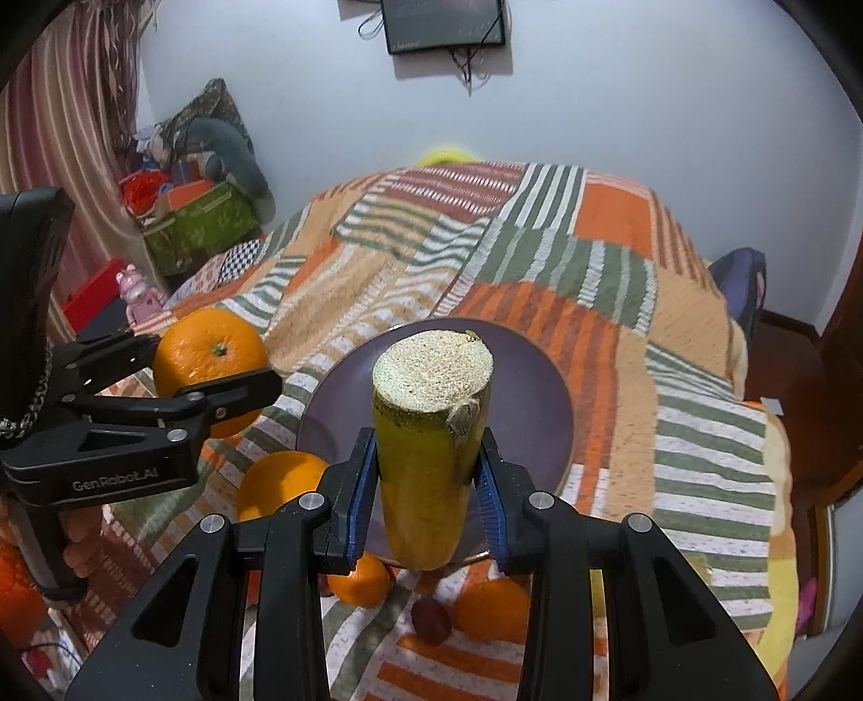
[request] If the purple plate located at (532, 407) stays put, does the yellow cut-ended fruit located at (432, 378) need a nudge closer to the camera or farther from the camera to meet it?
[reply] Farther.
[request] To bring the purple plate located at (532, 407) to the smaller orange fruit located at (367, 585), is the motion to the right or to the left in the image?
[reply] Left.
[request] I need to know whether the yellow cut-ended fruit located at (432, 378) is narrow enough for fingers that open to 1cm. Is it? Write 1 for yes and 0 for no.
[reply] 0
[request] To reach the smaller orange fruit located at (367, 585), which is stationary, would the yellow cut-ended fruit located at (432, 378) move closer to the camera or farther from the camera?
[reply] Farther.
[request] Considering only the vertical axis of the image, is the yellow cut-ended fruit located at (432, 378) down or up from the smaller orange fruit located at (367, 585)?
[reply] Up.
